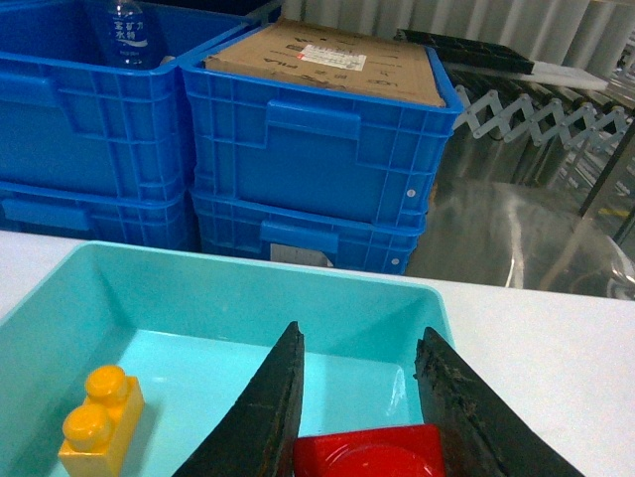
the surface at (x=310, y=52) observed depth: 24.2 inches
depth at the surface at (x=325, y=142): 18.2 inches
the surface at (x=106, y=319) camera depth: 14.8 inches
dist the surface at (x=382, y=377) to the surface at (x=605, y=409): 8.9 inches
